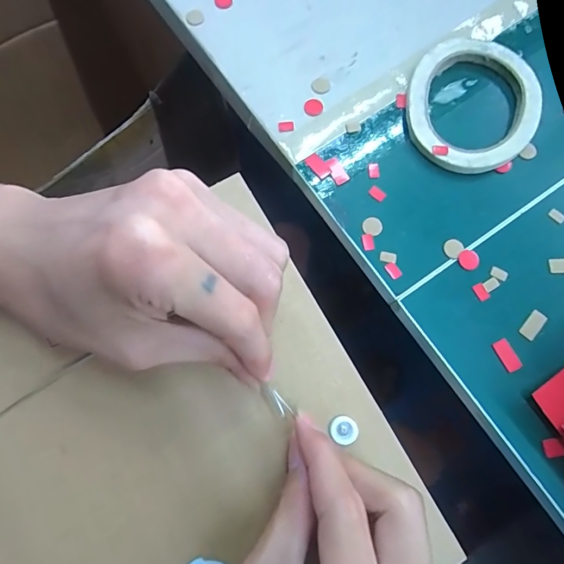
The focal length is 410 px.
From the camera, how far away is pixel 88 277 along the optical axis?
127 mm

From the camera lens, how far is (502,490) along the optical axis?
2.877ft

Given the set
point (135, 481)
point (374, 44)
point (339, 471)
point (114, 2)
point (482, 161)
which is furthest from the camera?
point (114, 2)

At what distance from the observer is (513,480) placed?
0.875 meters

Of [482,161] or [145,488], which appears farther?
[482,161]

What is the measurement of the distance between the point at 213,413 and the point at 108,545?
7.2 centimetres

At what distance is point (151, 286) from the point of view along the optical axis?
12.3 centimetres

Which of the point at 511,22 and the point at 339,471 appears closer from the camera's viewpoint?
the point at 339,471

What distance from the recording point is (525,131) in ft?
0.956

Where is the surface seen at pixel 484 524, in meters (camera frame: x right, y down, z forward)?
(0.423, 0.504, 0.847)

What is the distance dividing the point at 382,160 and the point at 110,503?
0.866ft

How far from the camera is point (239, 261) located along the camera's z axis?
0.481 ft

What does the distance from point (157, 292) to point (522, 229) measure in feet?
0.863

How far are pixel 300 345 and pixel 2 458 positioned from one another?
146 millimetres

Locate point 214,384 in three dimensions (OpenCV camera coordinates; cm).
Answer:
(-3.2, 4.9, 19.3)

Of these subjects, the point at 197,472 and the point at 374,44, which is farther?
the point at 374,44

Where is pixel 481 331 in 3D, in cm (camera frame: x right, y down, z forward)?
(13.0, 3.3, 26.6)

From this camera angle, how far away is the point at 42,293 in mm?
138

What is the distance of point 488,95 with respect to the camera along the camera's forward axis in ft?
1.006

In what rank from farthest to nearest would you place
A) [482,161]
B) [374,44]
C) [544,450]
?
[374,44], [482,161], [544,450]

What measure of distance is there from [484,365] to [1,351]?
0.892 ft

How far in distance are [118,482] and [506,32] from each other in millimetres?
408

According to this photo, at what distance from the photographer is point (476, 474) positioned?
37.03 inches
